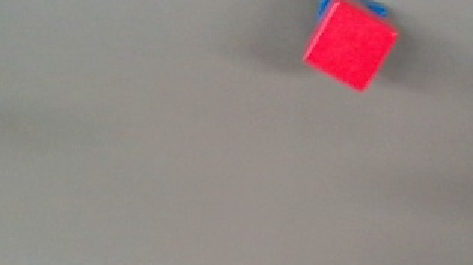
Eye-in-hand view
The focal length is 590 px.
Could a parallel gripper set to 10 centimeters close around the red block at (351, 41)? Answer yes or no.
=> yes
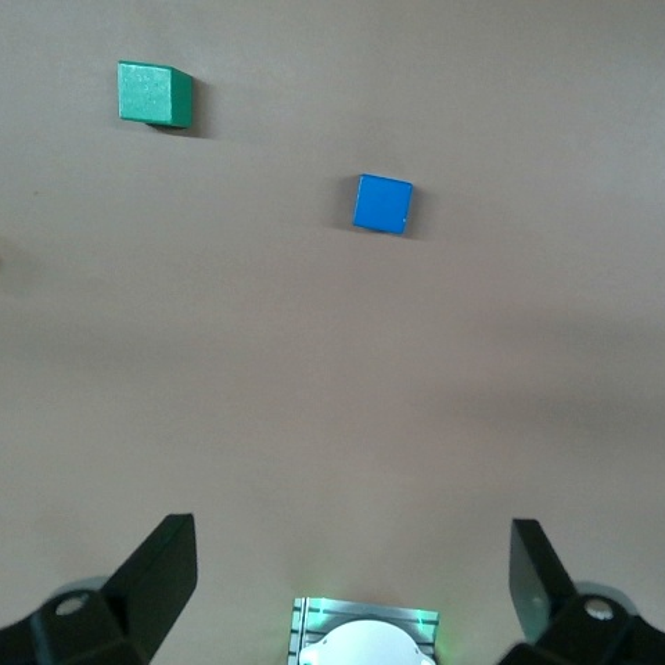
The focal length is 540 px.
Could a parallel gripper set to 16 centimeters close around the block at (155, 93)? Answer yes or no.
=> yes
